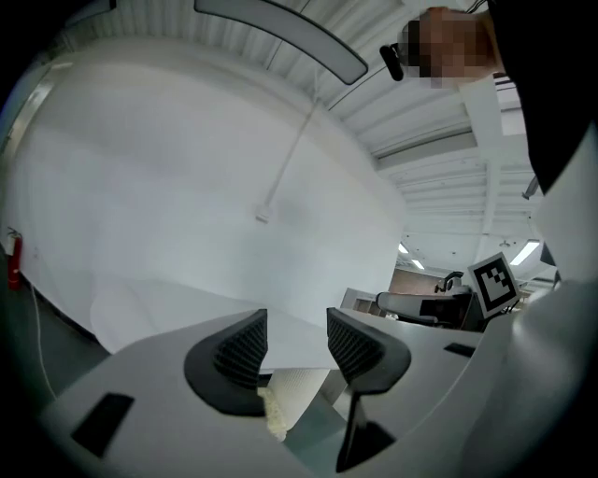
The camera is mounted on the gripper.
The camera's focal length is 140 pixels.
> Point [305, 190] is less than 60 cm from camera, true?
no
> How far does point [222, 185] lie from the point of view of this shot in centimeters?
76 cm
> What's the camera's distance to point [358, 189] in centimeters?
129 cm
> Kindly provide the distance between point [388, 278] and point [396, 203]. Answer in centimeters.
104 cm
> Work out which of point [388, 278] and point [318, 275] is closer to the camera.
point [318, 275]
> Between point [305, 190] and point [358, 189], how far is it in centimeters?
62 cm
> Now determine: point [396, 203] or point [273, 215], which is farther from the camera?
point [396, 203]
